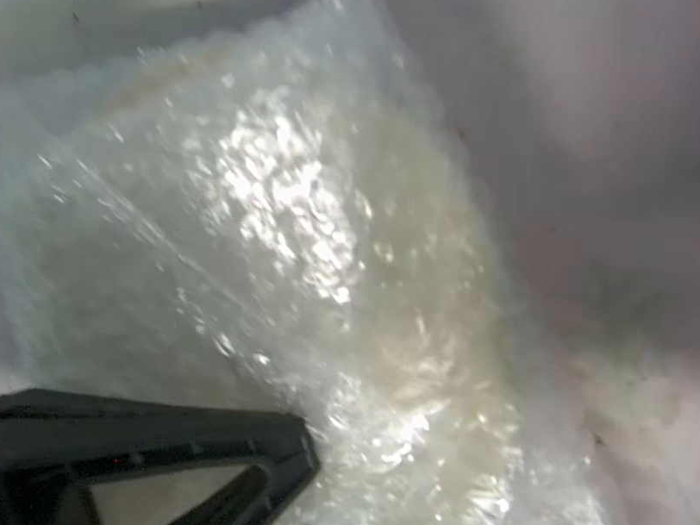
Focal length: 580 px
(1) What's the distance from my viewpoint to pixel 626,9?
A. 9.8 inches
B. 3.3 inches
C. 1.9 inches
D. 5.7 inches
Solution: D
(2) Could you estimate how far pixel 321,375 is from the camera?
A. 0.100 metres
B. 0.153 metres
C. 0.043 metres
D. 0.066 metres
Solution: B
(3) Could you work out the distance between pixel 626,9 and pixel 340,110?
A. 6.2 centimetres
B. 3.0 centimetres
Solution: A
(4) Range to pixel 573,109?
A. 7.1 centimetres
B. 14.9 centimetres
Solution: B
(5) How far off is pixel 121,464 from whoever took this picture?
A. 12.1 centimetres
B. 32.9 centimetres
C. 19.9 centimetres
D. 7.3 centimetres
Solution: A
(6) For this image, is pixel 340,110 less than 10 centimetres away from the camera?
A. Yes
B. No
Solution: B
